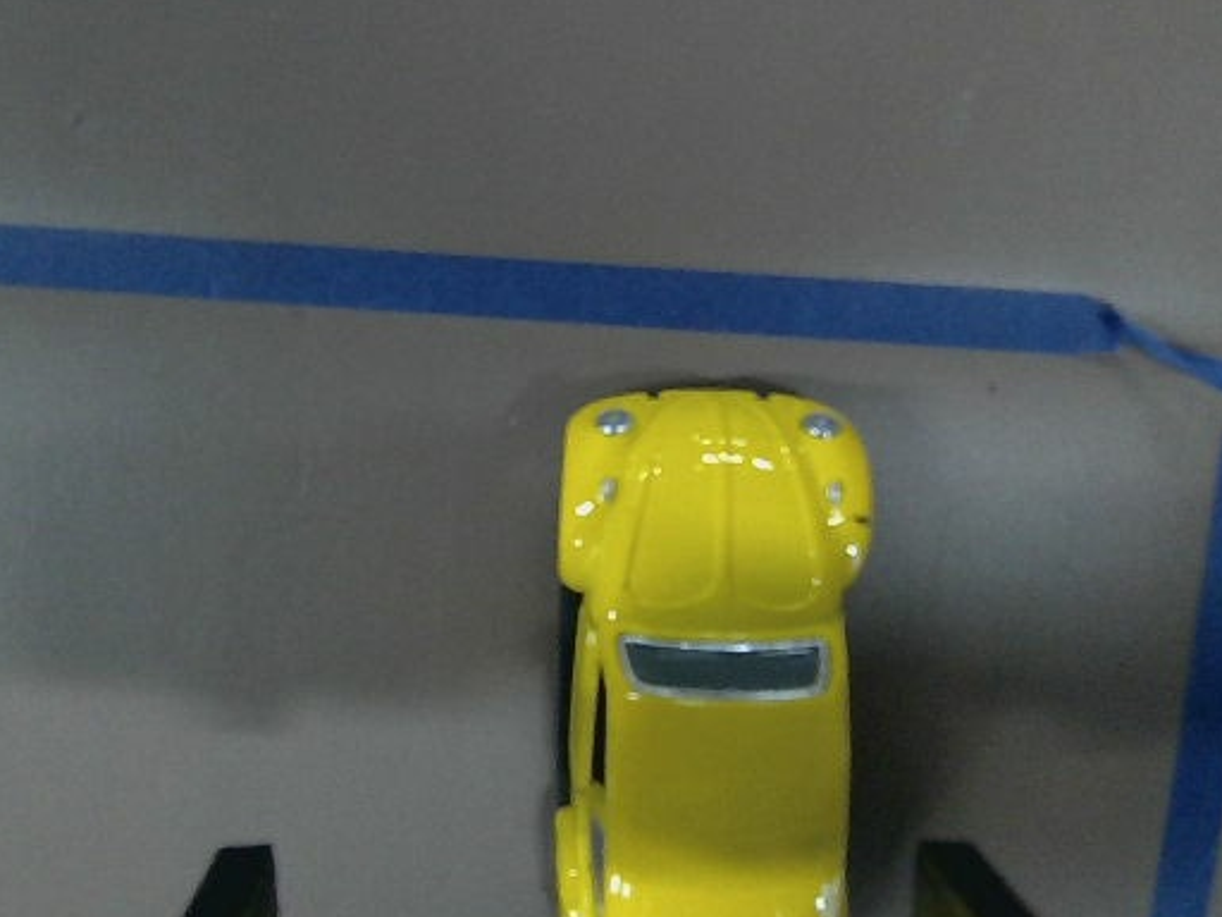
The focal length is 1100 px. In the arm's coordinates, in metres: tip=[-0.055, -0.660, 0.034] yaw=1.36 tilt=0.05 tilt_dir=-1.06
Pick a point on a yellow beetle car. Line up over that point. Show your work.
Yellow beetle car: at (717, 505)
Spot straight below the gripper: (598, 843)
Offset right in the picture ≈ 0.018 m
Offset up in the picture ≈ 0.051 m
Picture right, in the arm's axes = (cos(yaw), sin(yaw)) = (cos(1.36), sin(1.36)) = (0.209, 0.978)
Picture up, in the arm's axes = (-sin(yaw), cos(yaw)) = (-0.978, 0.209)
Move = offset right * picture right + offset up * picture up = 0.018 * (0.209, 0.978) + 0.051 * (-0.978, 0.209) = (-0.046, 0.028) m
New position = tip + move = (-0.055, -0.660) + (-0.046, 0.028) = (-0.101, -0.632) m
Distance to move = sqrt((-0.046)^2 + 0.028^2) = 0.054 m
Lined up before moving (within 0.02 m)? 0.054 >= 0.02, so no
